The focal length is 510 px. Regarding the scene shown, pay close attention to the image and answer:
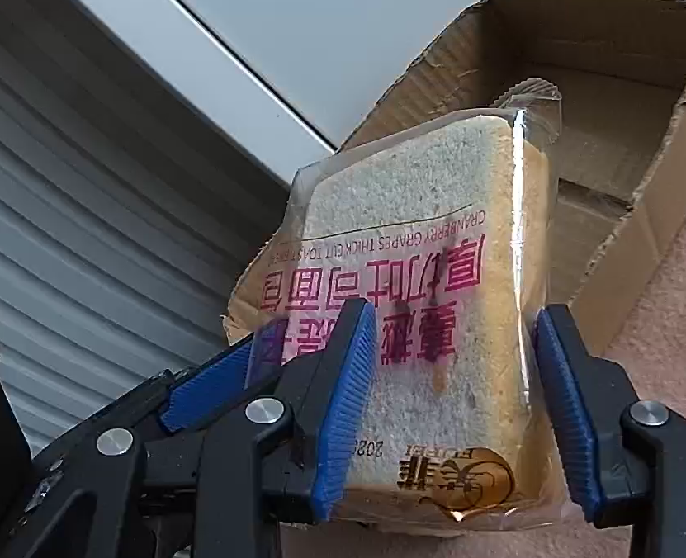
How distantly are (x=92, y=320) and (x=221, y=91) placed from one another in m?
0.277

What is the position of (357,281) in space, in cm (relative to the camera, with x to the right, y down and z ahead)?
(0.4, 0.1, 13.6)

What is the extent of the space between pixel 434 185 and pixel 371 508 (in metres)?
0.082

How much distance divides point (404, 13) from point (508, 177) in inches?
10.61

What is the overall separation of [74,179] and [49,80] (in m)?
0.086

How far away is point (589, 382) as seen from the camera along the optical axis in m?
0.081

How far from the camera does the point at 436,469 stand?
0.100 meters

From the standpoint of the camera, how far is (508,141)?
0.393ft

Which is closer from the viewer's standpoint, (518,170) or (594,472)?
(594,472)

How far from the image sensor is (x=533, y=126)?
123 mm

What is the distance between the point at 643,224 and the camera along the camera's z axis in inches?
6.22

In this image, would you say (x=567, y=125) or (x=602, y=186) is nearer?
(x=602, y=186)

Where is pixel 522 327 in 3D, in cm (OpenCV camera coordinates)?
(3.7, 1.1, 10.3)

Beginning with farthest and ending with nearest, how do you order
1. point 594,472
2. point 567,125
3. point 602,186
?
point 567,125 → point 602,186 → point 594,472

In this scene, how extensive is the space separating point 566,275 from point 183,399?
0.171m

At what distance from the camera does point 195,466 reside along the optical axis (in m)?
0.076

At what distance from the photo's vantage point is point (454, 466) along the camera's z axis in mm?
98

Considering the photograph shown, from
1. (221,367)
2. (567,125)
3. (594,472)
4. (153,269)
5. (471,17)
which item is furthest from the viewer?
(153,269)

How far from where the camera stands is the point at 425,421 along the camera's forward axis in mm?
106

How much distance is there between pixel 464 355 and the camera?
10.5cm

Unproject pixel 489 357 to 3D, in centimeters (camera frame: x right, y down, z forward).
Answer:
(2.9, 1.7, 10.2)

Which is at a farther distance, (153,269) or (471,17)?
(153,269)

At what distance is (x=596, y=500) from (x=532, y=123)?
97 mm
